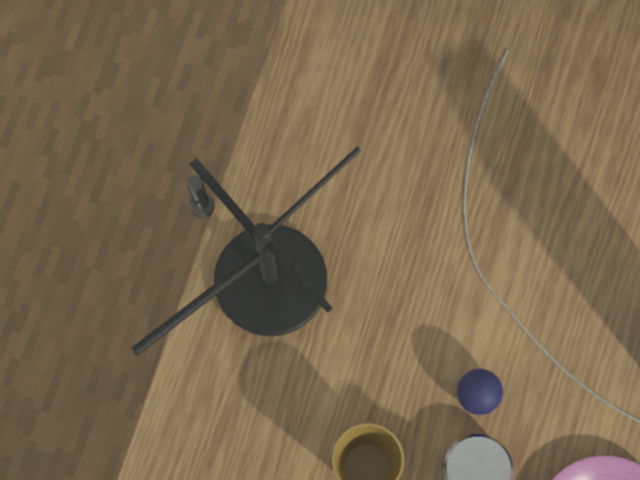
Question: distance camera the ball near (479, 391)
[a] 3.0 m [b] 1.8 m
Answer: b

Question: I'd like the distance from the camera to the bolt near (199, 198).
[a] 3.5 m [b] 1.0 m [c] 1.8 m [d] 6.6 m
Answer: c

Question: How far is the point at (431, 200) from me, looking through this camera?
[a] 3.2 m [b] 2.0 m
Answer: b

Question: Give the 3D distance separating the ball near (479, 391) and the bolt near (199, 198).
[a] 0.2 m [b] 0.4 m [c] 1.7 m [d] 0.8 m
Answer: b

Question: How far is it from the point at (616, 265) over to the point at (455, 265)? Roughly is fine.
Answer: 0.2 m.

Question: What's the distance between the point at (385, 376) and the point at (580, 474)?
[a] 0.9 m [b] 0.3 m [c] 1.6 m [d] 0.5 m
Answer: b

